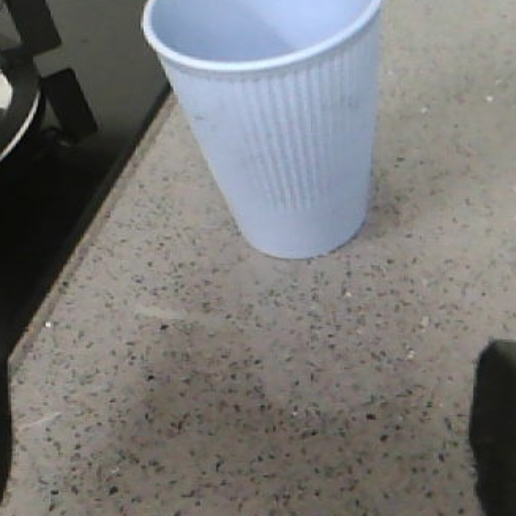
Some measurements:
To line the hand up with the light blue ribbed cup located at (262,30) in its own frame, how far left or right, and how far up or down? right: 8 mm, then up: 24 mm
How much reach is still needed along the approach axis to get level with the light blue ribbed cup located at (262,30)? 204 mm
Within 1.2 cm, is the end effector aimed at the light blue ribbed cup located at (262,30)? no
